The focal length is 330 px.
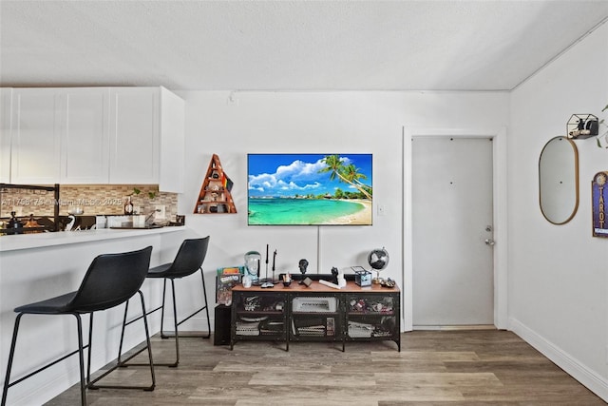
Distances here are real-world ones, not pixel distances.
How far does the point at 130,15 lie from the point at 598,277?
3500 mm

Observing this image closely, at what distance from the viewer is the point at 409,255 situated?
3.36 meters

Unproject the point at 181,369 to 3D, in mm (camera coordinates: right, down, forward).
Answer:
(-938, 1277, 2572)

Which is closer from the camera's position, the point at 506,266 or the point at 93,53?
the point at 93,53

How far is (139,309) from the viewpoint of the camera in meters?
3.07

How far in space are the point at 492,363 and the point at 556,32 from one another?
2.48 meters

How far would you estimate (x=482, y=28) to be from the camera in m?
2.25

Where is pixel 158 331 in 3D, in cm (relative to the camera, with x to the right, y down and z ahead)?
(-146, 128, 335)

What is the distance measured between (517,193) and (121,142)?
3791 millimetres

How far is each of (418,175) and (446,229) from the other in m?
0.63

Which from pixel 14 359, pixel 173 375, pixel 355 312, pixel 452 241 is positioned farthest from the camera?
pixel 452 241

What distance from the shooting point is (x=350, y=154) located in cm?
331

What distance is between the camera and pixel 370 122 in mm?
3406

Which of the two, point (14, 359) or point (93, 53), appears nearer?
point (14, 359)

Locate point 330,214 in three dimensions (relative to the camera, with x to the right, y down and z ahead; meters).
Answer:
(0.26, 0.11, 3.30)

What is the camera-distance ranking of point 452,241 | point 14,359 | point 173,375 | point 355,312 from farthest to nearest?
point 452,241
point 355,312
point 173,375
point 14,359

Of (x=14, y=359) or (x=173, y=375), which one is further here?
(x=173, y=375)

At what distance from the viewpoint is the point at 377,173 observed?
11.1 ft

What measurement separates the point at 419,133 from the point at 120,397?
10.9 ft

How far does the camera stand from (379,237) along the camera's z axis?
3.38m

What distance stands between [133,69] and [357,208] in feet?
7.88

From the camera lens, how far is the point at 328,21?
7.18 feet

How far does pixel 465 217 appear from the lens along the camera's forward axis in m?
3.46
